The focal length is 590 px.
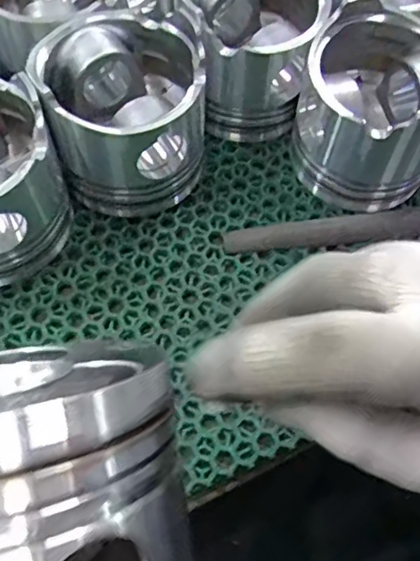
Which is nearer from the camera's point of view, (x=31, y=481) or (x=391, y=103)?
(x=31, y=481)

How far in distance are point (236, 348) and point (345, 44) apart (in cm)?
29.3

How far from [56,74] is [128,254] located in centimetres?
10.9

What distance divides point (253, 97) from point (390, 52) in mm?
89

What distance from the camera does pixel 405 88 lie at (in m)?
0.348

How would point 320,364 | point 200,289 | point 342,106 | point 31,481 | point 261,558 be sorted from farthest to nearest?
point 261,558 > point 200,289 > point 342,106 > point 320,364 > point 31,481

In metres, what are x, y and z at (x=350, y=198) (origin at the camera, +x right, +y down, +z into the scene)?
(0.088, -0.051, 0.364)

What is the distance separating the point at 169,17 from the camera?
0.330 metres

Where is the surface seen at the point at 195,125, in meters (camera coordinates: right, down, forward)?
(-0.008, -0.090, 0.344)

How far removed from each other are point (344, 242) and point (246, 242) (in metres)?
0.061

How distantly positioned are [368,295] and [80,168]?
229mm

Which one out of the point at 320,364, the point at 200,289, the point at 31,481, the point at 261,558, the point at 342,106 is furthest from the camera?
the point at 261,558

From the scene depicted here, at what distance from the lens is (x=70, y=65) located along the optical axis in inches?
13.37

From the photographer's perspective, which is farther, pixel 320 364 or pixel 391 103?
pixel 391 103

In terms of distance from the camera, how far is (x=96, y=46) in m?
0.342

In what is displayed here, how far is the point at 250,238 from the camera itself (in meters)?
0.362

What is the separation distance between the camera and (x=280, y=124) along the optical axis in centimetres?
39.5

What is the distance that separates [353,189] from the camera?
14.11 inches

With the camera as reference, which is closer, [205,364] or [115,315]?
[205,364]

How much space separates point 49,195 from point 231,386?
219 mm

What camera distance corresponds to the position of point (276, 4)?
0.390 metres

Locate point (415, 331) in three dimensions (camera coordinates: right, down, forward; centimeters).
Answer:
(5.2, 1.3, 14.5)

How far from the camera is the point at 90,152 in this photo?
335 millimetres
